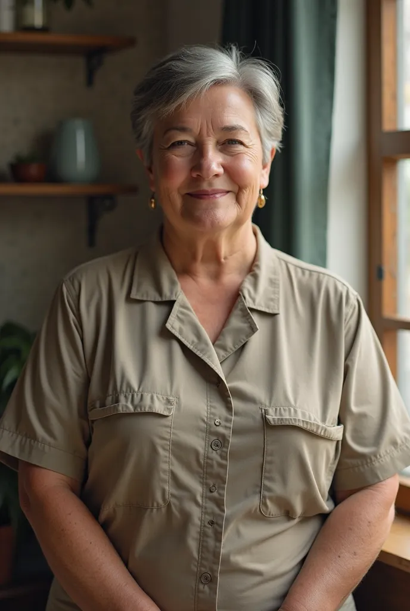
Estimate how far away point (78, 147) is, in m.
2.574
